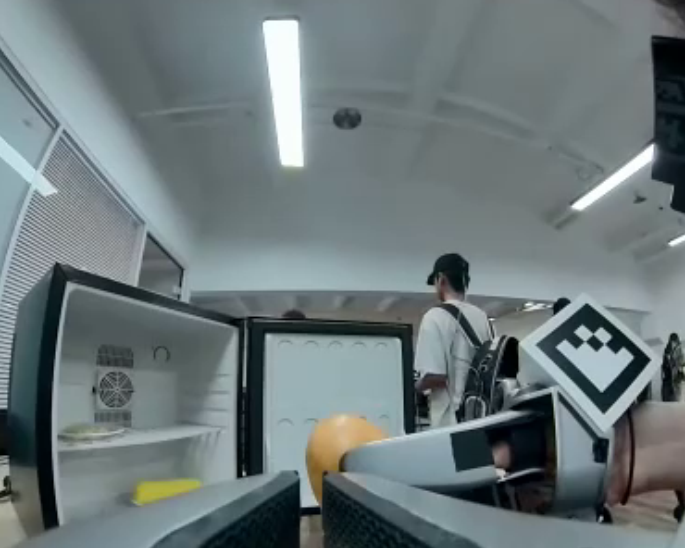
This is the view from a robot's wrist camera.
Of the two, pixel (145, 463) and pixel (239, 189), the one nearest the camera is pixel (145, 463).
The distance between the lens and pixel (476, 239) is 313 cm.
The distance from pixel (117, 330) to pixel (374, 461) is 63 cm.
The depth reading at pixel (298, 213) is 296 cm.
